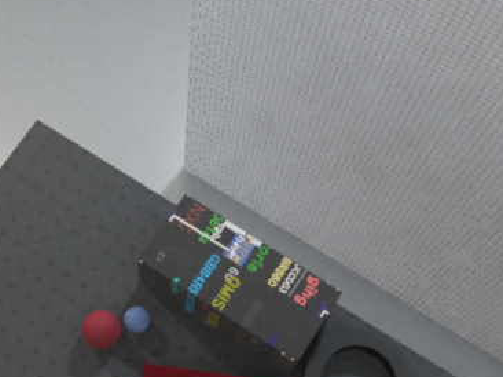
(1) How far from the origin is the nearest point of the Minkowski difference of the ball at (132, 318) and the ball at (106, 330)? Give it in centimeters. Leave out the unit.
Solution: 0.5
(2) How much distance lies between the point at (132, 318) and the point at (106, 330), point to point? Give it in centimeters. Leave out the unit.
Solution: 3.2
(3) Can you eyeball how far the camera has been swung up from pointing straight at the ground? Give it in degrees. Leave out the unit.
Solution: 23
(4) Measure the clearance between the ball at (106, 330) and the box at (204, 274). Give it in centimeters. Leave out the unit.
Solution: 5.0
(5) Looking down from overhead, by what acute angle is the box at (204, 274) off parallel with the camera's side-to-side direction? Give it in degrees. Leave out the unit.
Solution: 32
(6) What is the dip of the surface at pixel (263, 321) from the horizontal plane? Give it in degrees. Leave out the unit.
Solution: 0
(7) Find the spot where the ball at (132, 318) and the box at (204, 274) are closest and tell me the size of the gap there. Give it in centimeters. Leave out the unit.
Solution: 2.6
